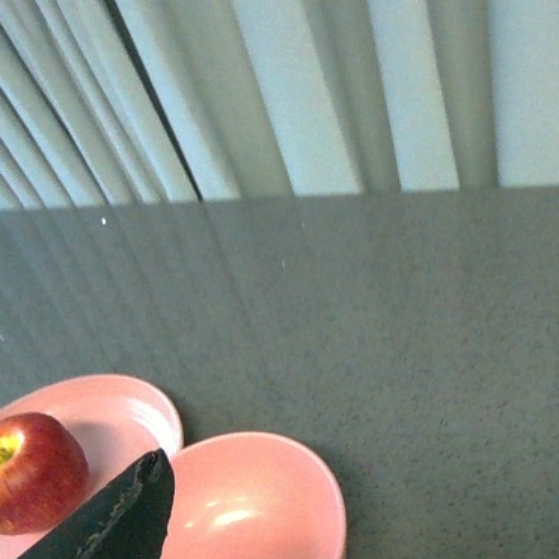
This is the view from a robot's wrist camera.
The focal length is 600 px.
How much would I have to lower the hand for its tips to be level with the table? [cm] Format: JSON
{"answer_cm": 23.3}

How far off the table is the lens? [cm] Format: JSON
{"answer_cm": 31.6}

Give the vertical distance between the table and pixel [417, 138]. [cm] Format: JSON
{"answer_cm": 5.8}

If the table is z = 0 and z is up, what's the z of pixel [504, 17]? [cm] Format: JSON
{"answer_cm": 16.0}

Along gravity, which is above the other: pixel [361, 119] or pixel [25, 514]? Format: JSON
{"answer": "pixel [361, 119]"}

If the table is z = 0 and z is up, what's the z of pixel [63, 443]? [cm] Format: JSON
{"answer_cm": 5.2}

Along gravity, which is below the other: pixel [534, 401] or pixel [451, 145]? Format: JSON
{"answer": "pixel [534, 401]"}

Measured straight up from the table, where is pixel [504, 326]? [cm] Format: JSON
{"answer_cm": 0.0}

